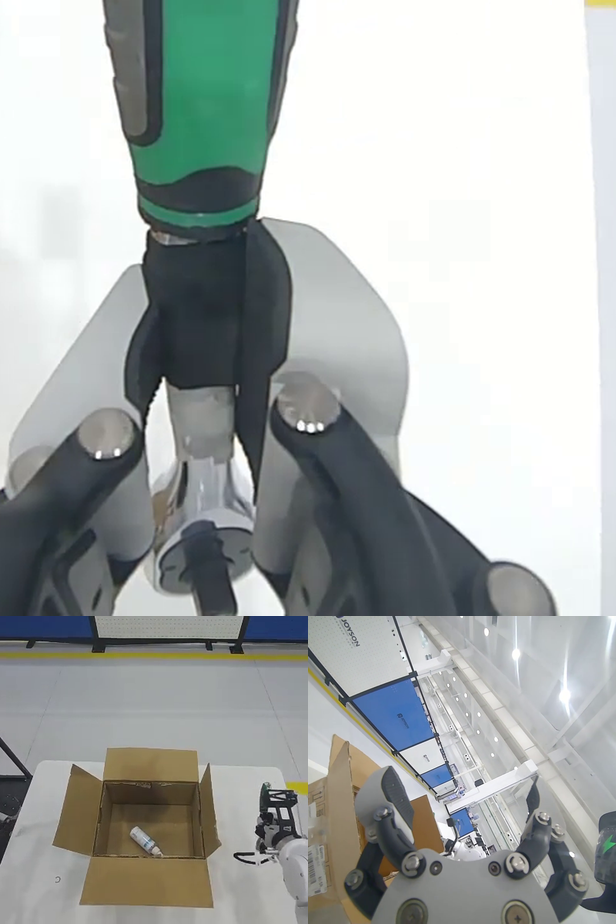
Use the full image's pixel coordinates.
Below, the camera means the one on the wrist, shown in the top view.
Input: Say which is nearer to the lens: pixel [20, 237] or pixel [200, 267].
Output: pixel [200, 267]
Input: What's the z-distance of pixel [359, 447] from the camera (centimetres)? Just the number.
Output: 8.3
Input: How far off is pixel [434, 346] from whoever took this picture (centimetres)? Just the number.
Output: 31.8
